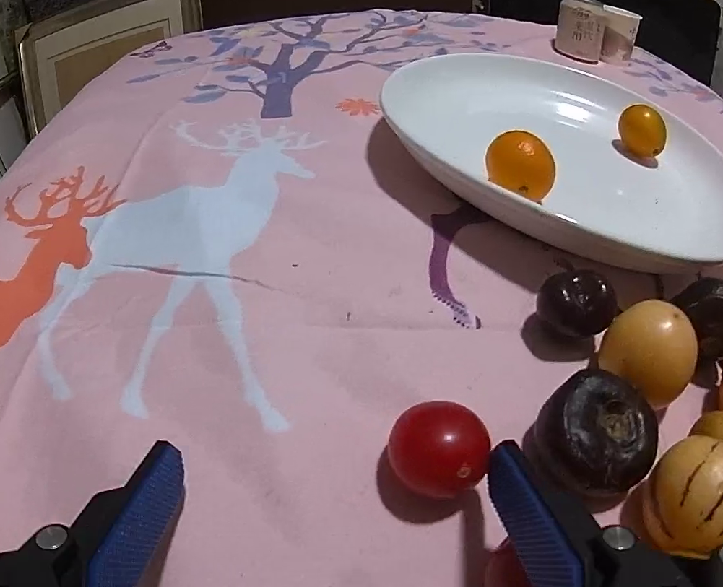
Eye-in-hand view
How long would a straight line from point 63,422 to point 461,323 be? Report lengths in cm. 15.8 centimeters
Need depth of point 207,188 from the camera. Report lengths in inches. 9.0 inches
